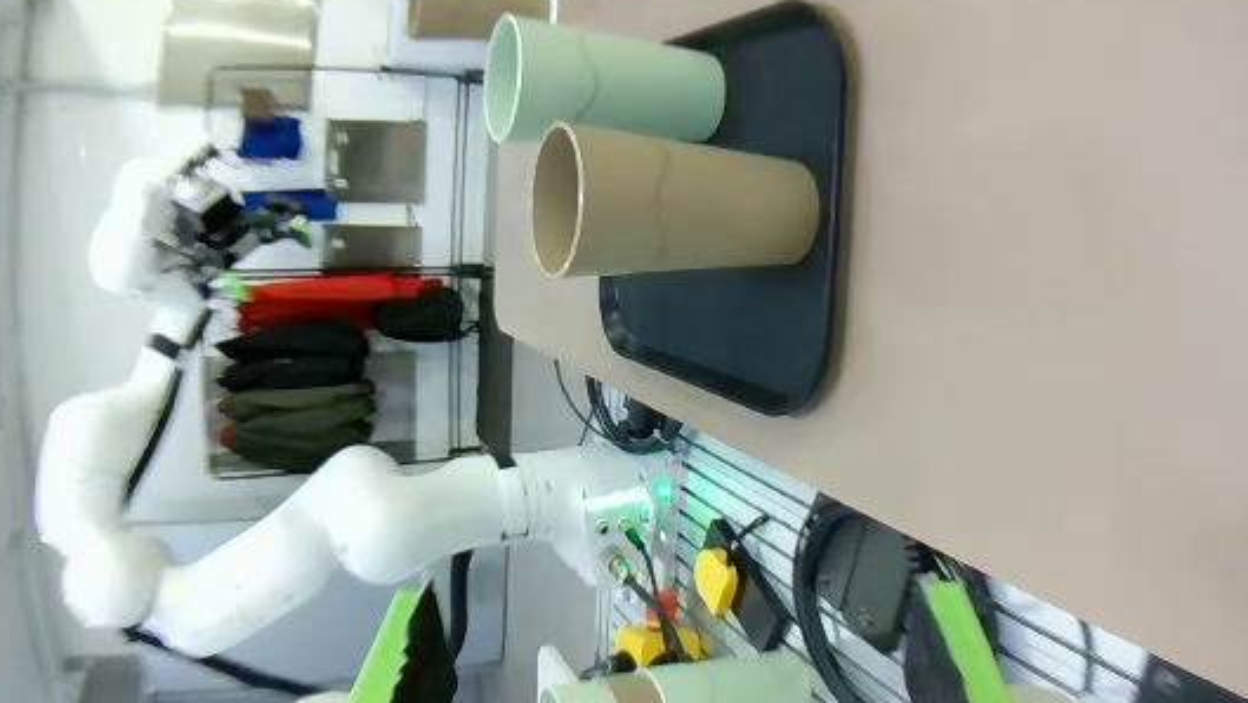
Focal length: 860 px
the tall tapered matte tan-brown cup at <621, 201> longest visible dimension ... 6.7 in
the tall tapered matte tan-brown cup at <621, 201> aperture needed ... 2.8 in
